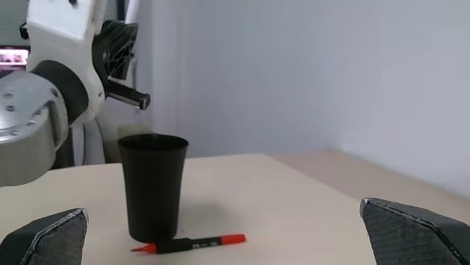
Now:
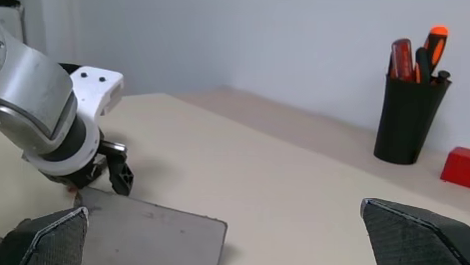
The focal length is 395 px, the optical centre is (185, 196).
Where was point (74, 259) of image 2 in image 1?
on the gripper
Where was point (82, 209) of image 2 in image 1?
on the gripper
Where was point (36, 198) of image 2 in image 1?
out of view
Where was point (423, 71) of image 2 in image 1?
out of view
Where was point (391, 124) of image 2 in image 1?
out of view
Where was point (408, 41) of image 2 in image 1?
out of view
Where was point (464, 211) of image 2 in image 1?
out of view
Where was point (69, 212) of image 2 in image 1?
on the gripper
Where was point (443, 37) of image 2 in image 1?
out of view
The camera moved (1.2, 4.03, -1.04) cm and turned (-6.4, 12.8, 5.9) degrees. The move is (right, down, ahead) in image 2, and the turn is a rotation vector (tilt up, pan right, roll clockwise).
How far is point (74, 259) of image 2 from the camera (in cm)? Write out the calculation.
Match in image 1: it moves with the camera, so can't triangulate
Estimated depth ≈ 9.2 cm
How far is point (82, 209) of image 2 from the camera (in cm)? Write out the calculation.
Match in image 1: it moves with the camera, so can't triangulate
Estimated depth ≈ 10.0 cm
